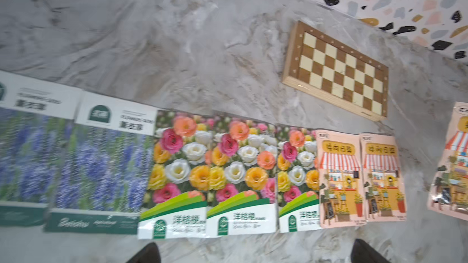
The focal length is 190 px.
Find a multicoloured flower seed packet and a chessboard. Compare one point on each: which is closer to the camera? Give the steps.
Multicoloured flower seed packet: pixel (183, 179), depth ≈ 28.5 cm
Chessboard: pixel (327, 69), depth ≈ 38.0 cm
Depths: 28.5 < 38.0
Closer to the camera: multicoloured flower seed packet
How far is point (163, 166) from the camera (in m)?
0.28
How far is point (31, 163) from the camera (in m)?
0.23
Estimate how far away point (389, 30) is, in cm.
53.6
